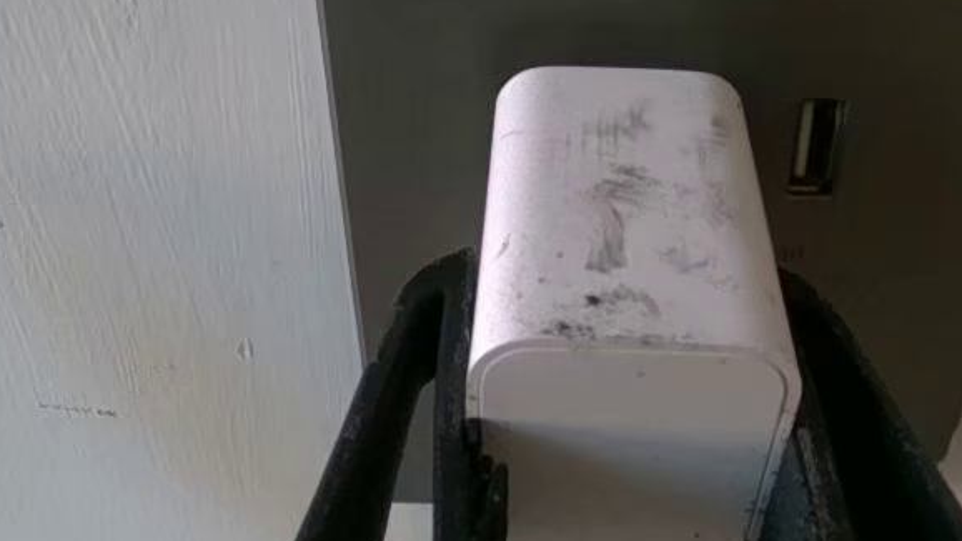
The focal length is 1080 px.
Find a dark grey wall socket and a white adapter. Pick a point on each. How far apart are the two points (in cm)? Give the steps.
Dark grey wall socket: pixel (879, 19), depth ≈ 12.8 cm
White adapter: pixel (634, 377), depth ≈ 9.8 cm
Difference in the image plane ≈ 5.3 cm
Depth difference = 12.8 - 9.8 = 3.0 cm
Distance = sqrt(difference in the image plane^2 + depth difference^2) = sqrt(5.3^2 + 3.0^2) = 6.1 cm
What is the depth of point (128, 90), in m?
0.147
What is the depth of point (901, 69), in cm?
13.1
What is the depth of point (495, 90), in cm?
13.5
